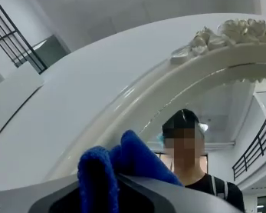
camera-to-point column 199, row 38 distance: 17 centimeters
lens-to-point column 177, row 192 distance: 7 centimeters
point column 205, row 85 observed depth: 18 centimeters
